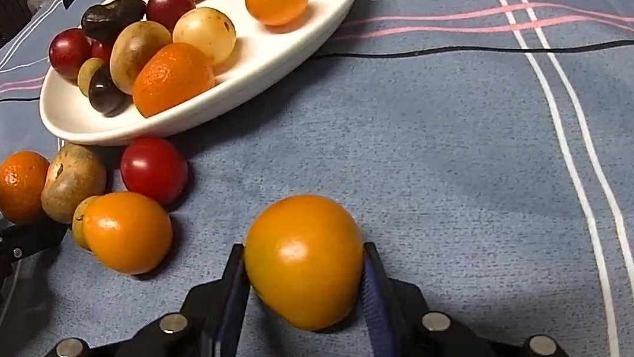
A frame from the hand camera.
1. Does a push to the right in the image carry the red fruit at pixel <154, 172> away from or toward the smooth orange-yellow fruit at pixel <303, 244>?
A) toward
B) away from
A
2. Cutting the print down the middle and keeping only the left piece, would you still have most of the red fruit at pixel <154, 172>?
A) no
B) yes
B
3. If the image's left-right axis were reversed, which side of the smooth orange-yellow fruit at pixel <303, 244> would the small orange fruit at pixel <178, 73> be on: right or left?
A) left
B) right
B
